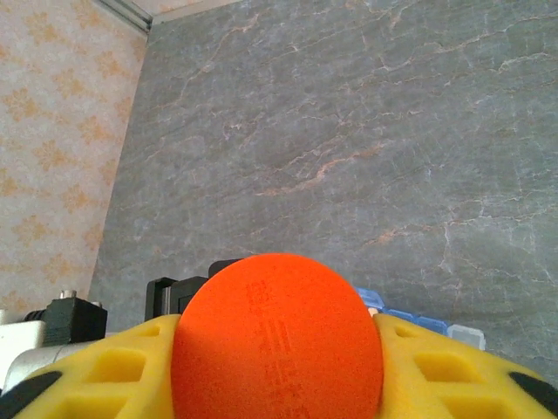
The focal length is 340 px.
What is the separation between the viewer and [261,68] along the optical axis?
0.51 metres

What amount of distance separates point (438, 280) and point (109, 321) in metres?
0.55

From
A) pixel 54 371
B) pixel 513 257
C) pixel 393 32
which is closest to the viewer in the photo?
pixel 54 371

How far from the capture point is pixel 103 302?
62.3 centimetres

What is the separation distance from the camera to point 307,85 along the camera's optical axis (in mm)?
459

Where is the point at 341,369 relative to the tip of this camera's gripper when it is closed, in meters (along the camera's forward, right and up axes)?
(-0.019, 0.012, 0.000)

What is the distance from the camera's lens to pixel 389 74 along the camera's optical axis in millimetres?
399

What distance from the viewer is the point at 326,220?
1.346ft

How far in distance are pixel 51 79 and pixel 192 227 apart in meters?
0.40

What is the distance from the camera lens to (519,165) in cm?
31.5

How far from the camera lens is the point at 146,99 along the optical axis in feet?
2.17

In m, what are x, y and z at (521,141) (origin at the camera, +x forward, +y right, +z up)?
(0.317, 0.225, 0.061)

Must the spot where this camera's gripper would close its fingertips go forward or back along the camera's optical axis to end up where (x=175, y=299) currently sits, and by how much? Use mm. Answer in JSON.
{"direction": "forward", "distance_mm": 67}

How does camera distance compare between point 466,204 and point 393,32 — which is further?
point 393,32

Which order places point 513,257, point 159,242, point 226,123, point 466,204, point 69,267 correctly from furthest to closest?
point 69,267
point 159,242
point 226,123
point 466,204
point 513,257

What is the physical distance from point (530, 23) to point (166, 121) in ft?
1.74

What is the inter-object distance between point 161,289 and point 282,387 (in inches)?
4.64

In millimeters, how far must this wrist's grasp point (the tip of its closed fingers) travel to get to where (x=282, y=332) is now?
17

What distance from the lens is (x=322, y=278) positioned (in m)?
0.08

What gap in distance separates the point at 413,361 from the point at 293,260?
3.5 cm

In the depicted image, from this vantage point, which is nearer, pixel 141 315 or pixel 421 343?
pixel 421 343

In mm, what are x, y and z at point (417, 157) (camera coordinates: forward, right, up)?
(366, 145, 53)

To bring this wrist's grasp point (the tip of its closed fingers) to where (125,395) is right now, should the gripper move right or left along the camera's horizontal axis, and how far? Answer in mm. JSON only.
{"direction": "left", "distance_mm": 29}

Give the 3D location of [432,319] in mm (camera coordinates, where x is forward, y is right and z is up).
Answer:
(316, 140, -105)

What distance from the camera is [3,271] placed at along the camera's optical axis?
59.9cm

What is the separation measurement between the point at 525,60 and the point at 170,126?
20.30 inches
